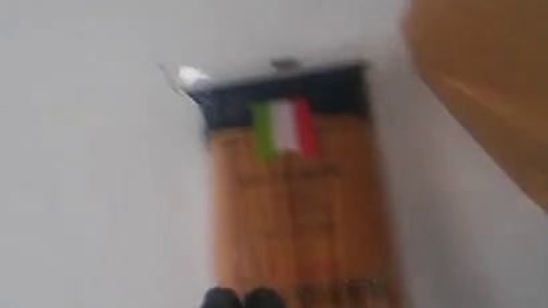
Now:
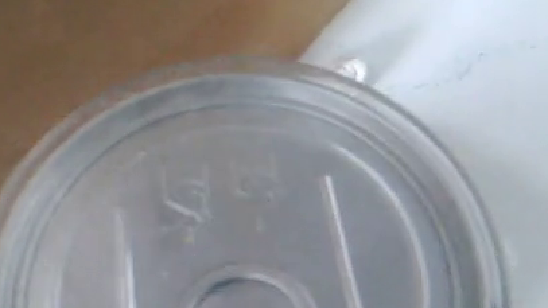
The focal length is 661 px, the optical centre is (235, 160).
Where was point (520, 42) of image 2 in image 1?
out of view
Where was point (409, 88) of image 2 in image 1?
out of view
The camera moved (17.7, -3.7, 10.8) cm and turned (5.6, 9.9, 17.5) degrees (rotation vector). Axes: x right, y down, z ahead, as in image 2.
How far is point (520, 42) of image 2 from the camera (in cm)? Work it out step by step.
In image 1: out of view, so can't triangulate
Depth by eye ≈ 27.0 cm
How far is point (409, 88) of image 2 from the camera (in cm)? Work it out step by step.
In image 1: out of view, so can't triangulate
Depth by eye ≈ 26.7 cm
